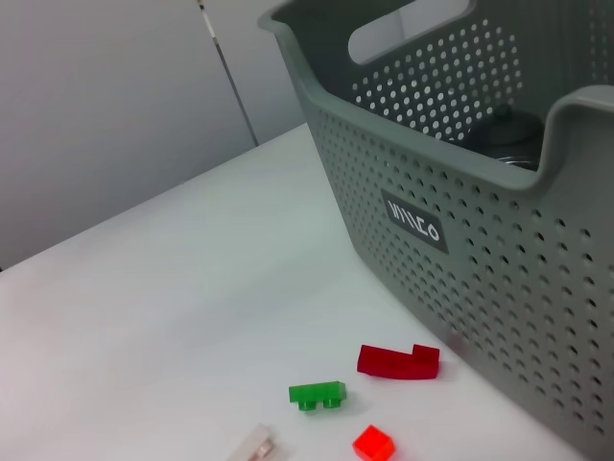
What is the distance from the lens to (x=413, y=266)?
334 mm

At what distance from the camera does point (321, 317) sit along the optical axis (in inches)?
16.50

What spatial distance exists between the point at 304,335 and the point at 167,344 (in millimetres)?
116

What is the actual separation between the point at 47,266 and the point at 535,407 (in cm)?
52.1

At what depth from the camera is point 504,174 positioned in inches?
8.05

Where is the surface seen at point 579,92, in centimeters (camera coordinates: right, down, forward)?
(7.1, -3.8, 15.6)

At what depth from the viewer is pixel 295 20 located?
1.296 feet

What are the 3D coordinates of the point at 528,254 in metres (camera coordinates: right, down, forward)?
(0.082, 0.008, 0.222)

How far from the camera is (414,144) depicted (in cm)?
24.2

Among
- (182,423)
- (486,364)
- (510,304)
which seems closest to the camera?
(510,304)

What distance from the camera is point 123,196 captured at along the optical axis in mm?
812

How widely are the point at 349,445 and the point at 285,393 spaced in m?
0.062

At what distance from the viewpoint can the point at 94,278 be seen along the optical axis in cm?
57.5

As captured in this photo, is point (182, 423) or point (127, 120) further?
point (127, 120)

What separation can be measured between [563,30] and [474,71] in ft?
0.256

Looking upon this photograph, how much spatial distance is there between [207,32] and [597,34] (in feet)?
1.584

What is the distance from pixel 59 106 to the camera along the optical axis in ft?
2.406

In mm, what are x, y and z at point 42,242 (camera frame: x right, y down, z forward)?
(-371, 12, 806)

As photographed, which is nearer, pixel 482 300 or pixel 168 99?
pixel 482 300

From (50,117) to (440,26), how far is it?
0.512 metres

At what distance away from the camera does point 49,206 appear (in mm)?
786

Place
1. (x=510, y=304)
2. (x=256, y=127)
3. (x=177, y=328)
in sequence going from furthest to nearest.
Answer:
(x=256, y=127) → (x=177, y=328) → (x=510, y=304)

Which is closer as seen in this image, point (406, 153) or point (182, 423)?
point (406, 153)
